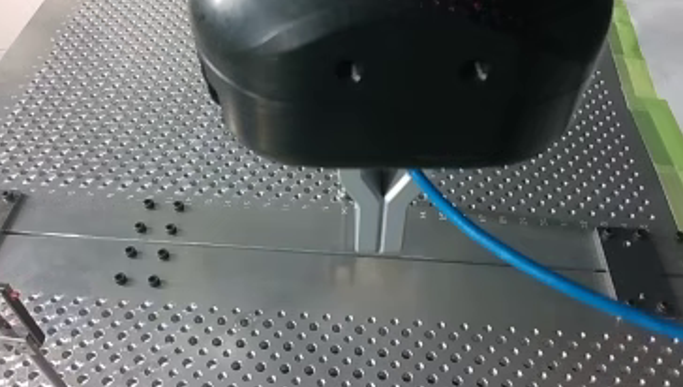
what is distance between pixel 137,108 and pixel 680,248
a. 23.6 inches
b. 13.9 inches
a
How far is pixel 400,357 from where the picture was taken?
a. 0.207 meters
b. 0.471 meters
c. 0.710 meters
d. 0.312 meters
b
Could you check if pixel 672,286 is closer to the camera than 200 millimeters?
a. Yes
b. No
b
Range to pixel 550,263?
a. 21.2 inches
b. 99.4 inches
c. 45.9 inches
a
